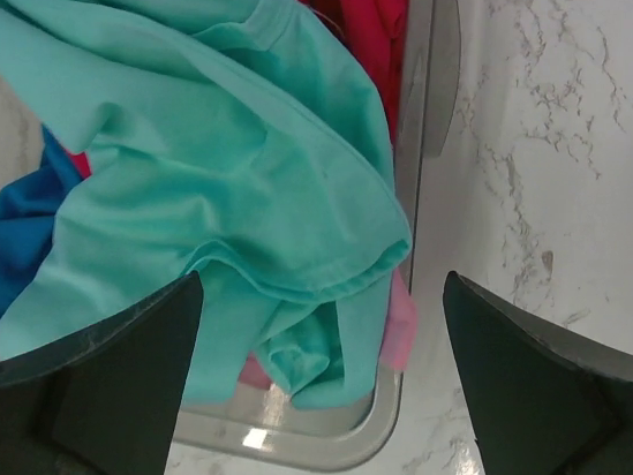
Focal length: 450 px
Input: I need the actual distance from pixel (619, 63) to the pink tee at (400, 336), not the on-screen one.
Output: roughly 22.8 cm
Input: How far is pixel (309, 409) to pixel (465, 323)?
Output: approx 14.9 cm
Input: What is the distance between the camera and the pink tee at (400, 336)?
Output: Approximately 21.6 cm.
